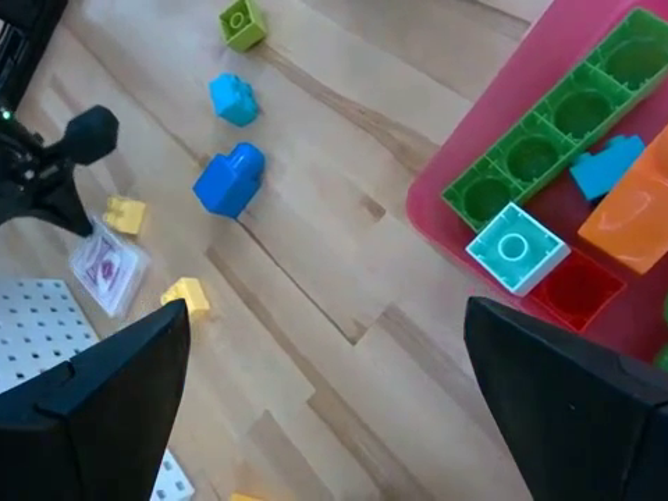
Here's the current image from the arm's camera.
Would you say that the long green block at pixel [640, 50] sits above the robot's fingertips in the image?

yes

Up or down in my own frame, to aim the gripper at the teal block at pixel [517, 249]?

down

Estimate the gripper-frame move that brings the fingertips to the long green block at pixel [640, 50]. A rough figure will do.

right 16 cm, up 7 cm, forward 14 cm

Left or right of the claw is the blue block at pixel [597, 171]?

right

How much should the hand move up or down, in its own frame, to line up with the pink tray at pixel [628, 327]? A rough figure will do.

down 6 cm

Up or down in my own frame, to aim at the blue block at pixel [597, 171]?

up

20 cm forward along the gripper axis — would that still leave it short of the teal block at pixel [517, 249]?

no

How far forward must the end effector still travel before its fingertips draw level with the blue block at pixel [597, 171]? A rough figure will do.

about 12 cm

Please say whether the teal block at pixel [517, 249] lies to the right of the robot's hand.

yes

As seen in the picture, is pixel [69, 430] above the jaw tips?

no

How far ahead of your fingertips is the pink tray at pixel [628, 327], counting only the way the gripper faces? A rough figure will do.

about 11 cm

